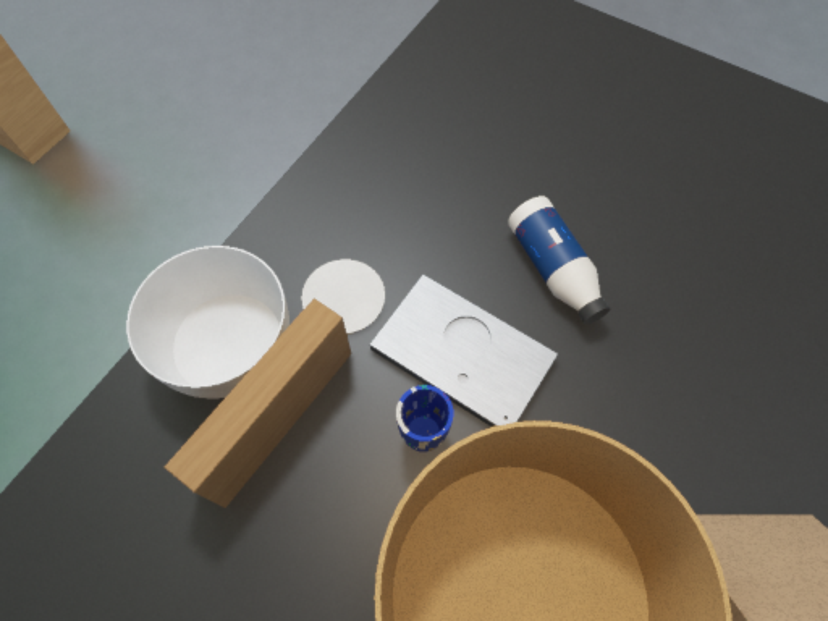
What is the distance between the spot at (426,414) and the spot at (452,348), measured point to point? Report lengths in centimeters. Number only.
7.5
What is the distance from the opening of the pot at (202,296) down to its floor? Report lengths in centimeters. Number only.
7.3
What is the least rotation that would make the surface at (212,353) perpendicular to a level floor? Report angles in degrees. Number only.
90
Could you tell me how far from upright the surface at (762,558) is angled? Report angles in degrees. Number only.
39
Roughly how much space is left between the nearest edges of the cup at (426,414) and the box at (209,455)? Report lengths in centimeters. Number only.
8.3
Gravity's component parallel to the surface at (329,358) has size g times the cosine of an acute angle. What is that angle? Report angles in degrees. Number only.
0
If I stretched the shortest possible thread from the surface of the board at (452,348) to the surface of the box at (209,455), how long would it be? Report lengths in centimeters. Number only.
2.0
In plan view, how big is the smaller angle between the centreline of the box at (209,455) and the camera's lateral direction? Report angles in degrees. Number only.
54
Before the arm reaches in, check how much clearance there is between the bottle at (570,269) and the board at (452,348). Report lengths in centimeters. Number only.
4.3
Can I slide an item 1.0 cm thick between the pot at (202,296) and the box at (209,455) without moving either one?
no
